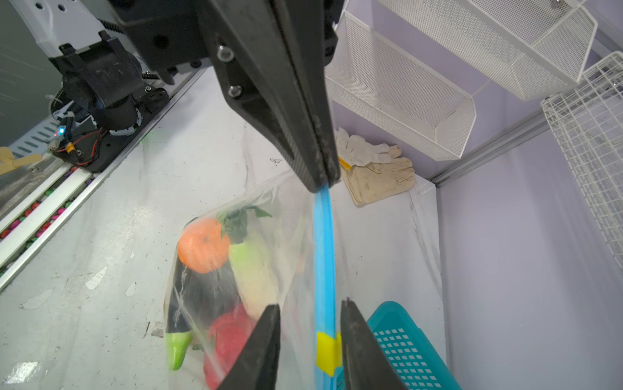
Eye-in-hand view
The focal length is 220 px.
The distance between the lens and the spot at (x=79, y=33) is 27.3 centimetres.
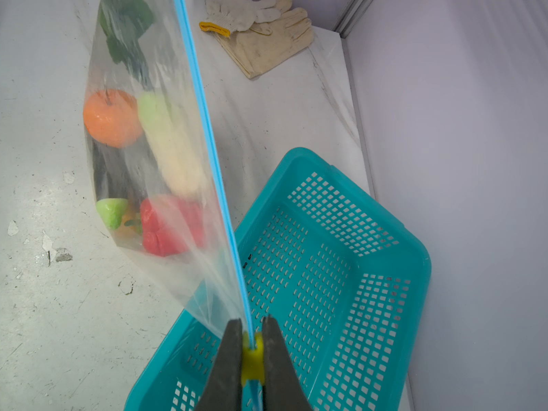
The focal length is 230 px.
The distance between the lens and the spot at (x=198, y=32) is 44.0 centimetres.
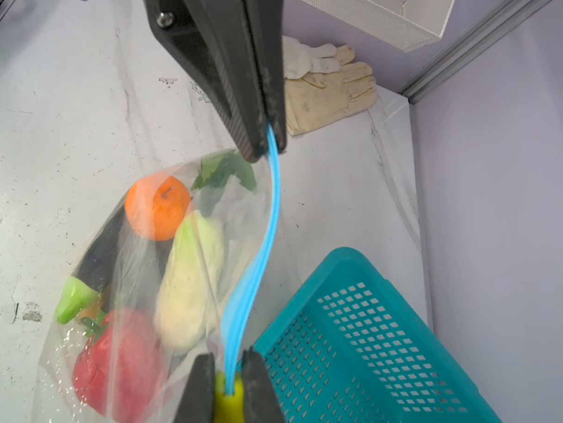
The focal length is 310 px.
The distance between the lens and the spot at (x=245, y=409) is 7.4 centimetres.
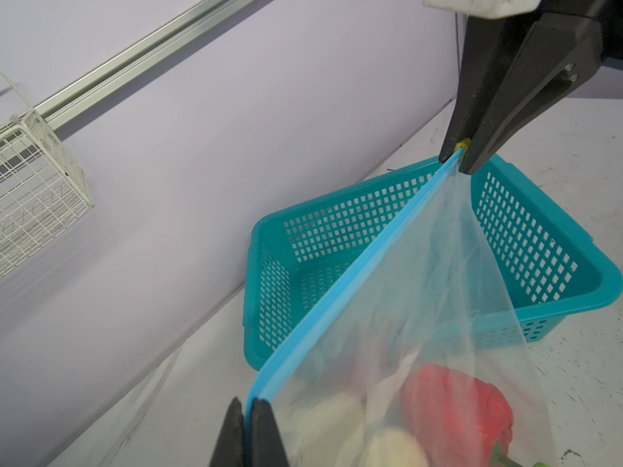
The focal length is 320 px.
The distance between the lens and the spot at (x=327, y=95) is 60.9 centimetres.
